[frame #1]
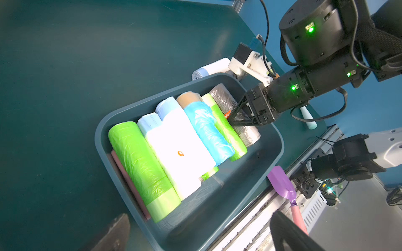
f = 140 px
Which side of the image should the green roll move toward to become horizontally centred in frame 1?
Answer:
right
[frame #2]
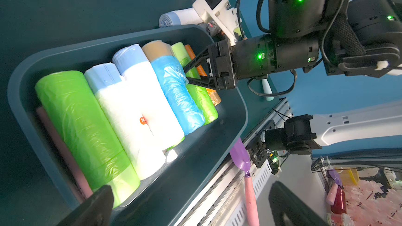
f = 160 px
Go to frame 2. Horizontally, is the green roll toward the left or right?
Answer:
left
